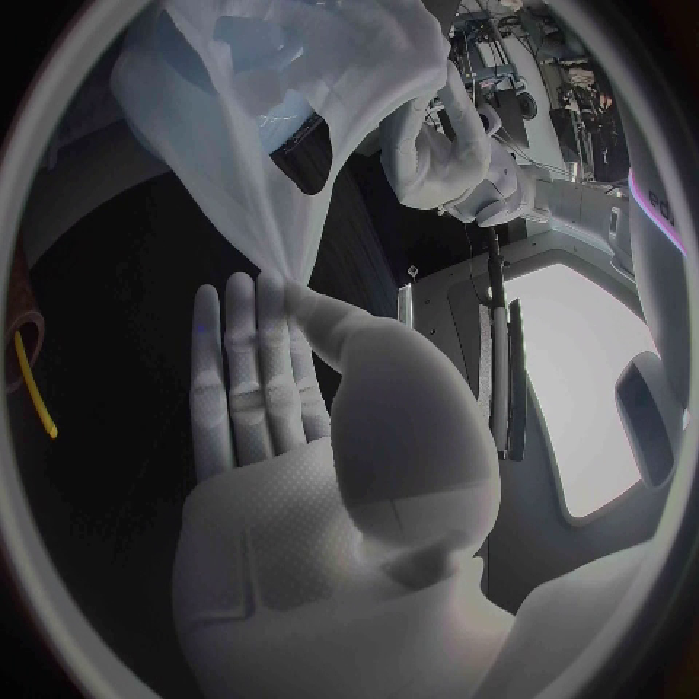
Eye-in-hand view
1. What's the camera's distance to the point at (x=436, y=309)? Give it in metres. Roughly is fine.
2.5 m
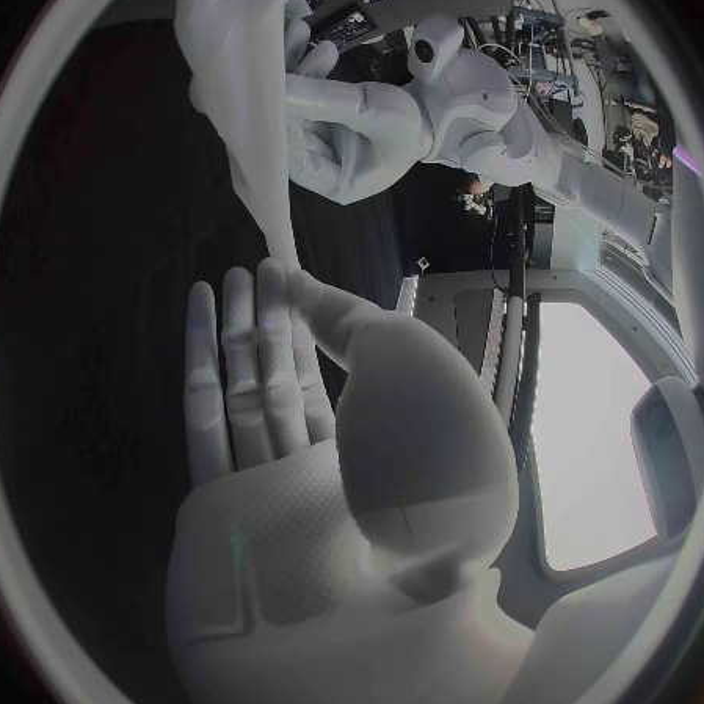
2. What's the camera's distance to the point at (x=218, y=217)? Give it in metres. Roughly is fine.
0.5 m
